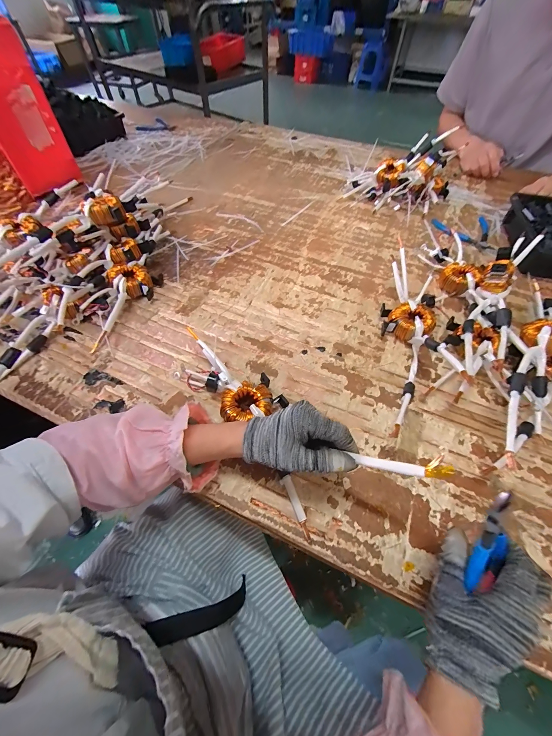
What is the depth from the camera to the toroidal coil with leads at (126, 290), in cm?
49.0
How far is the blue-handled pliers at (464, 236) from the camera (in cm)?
66.5
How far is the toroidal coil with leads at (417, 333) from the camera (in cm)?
44.7
